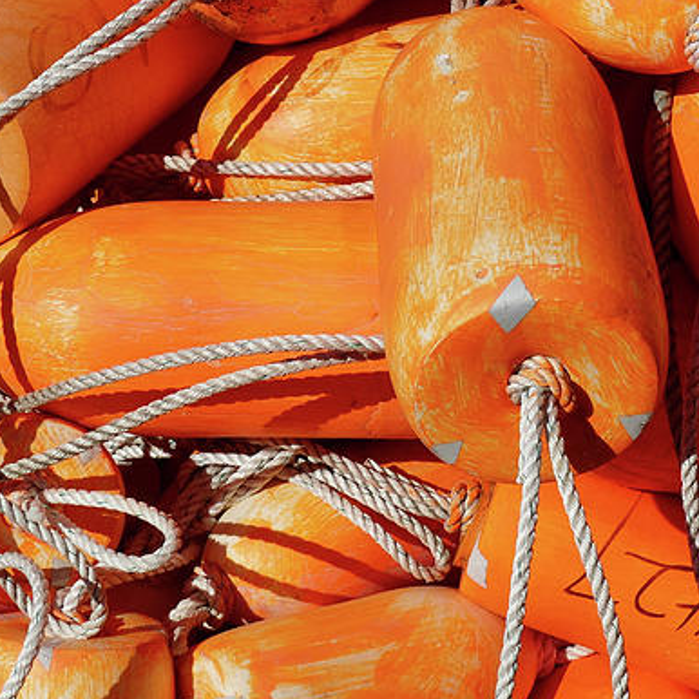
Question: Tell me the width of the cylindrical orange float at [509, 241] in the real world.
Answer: 0.14 meters

